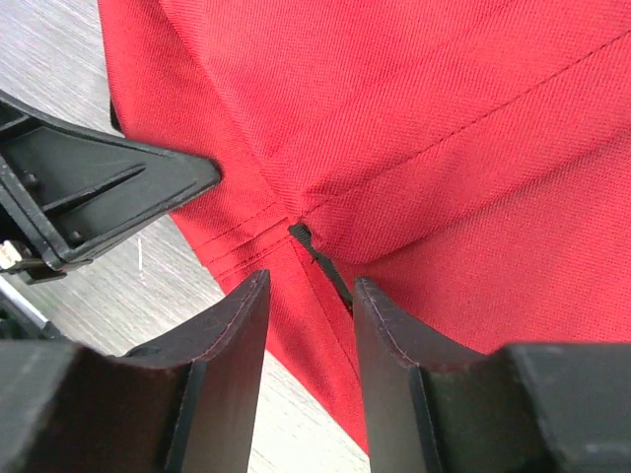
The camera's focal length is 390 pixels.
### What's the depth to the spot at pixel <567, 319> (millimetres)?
141 millimeters

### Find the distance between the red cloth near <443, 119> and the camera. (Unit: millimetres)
127 millimeters

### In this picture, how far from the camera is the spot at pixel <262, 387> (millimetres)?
264 millimeters

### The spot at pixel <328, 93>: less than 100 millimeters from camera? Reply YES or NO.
NO

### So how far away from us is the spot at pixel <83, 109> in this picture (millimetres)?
309 millimeters

